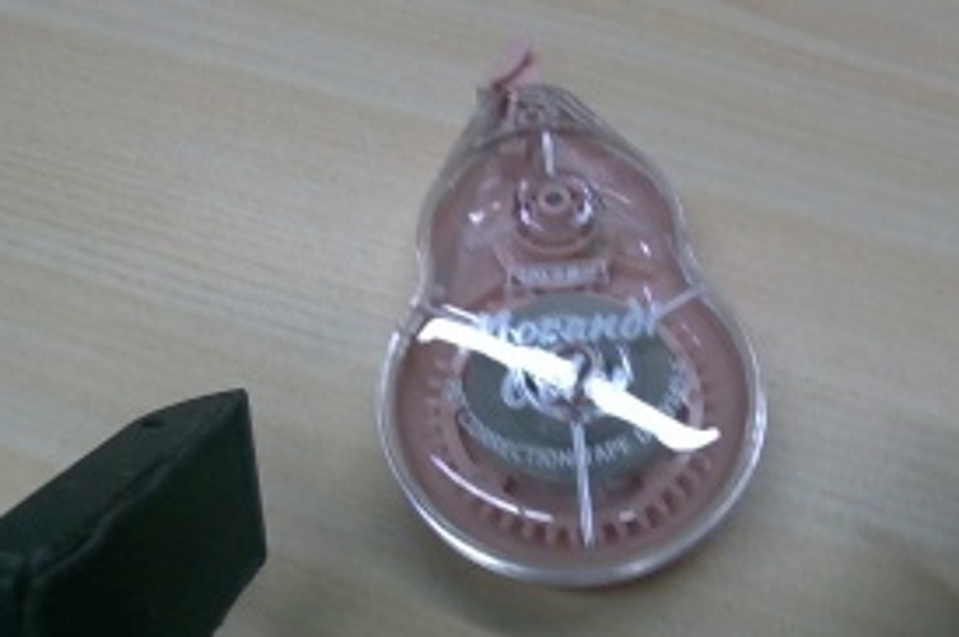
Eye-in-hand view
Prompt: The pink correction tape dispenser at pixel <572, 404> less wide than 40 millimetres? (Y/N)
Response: N

